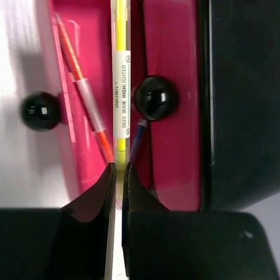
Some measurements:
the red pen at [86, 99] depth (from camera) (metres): 0.201
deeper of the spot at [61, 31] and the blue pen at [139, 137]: blue pen at [139, 137]
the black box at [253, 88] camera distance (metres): 0.149
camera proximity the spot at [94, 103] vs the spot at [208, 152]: spot at [208, 152]
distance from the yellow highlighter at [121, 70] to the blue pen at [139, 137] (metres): 0.111
